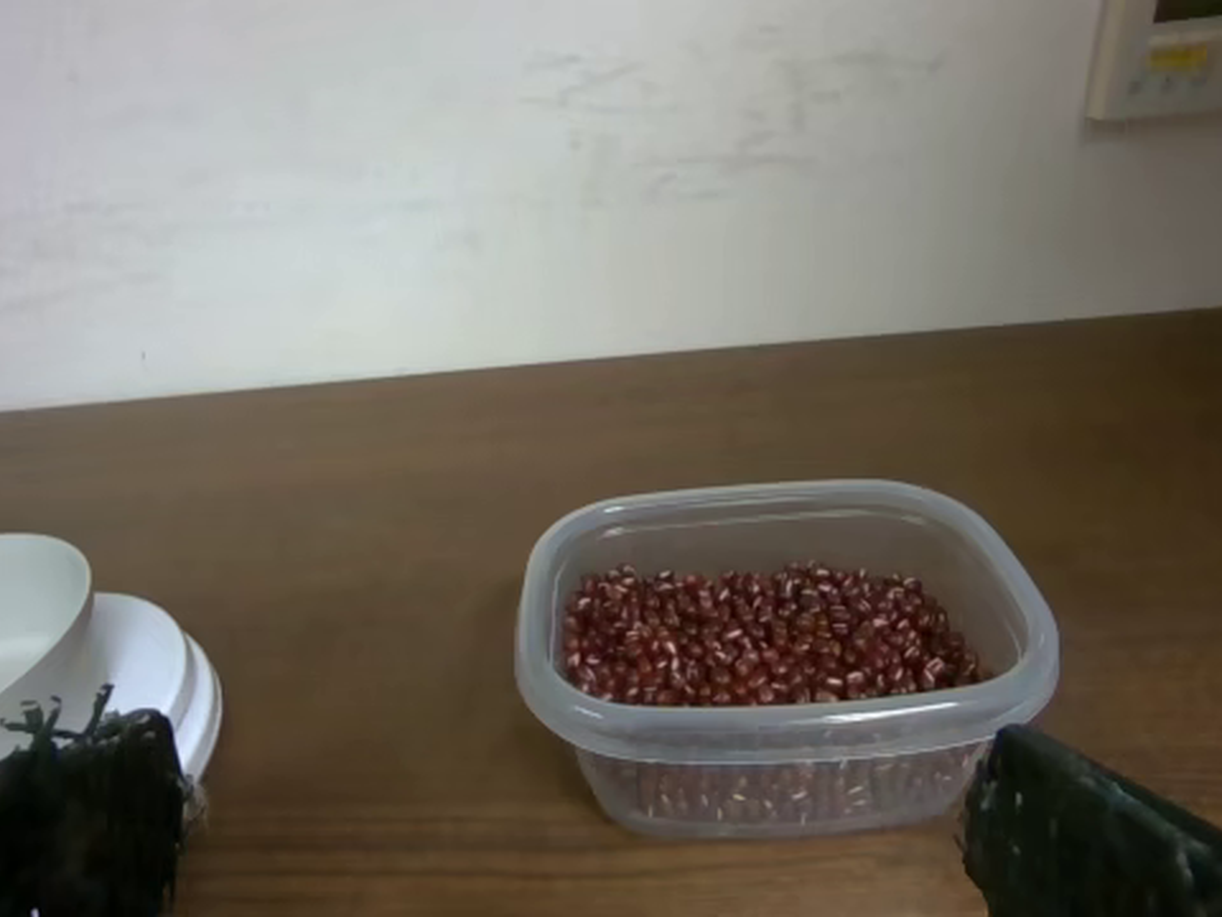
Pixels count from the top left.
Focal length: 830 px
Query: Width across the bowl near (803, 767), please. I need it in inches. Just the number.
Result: 6.1
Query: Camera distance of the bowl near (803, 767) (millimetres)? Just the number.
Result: 236
